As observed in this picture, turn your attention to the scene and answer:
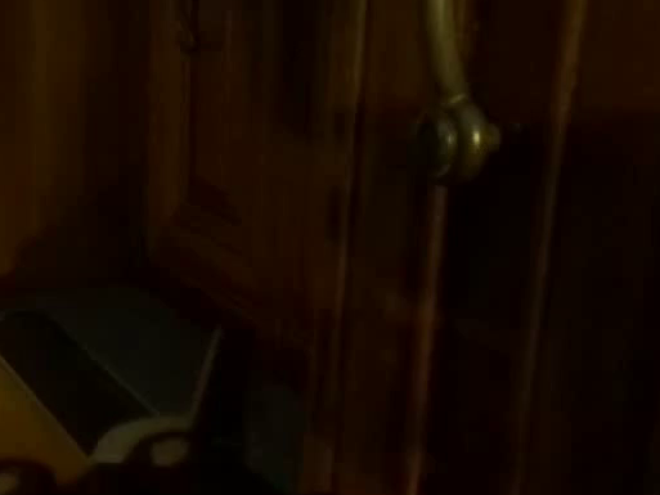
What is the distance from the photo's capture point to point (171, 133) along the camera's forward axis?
86.1 centimetres

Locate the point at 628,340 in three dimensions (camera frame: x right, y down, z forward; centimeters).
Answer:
(14.6, 4.5, 46.0)

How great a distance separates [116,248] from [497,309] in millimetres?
582

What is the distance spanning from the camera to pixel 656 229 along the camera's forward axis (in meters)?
0.438

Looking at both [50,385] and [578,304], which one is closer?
[578,304]

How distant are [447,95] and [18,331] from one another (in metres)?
0.516

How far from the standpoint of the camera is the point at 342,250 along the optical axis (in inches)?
25.71

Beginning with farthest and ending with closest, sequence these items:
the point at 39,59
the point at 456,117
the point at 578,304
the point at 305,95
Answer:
the point at 39,59
the point at 305,95
the point at 456,117
the point at 578,304

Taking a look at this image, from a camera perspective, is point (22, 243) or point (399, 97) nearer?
point (399, 97)

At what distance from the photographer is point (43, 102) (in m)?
0.963

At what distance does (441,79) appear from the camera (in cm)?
54.4

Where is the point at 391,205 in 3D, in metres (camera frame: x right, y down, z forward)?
(0.039, -0.027, 0.604)

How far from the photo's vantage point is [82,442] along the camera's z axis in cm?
67.2

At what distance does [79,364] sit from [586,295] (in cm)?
48.1

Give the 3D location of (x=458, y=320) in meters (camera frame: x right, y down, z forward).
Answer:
(0.077, 0.044, 0.563)

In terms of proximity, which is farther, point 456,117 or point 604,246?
point 456,117

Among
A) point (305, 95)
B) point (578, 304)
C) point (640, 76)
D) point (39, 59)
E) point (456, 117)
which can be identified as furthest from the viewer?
point (39, 59)

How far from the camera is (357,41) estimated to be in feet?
2.019

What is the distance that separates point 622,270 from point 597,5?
12.8 centimetres

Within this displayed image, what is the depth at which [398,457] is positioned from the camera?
633 millimetres

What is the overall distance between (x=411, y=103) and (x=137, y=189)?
44.3cm

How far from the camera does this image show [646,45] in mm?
433

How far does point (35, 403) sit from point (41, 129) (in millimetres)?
347
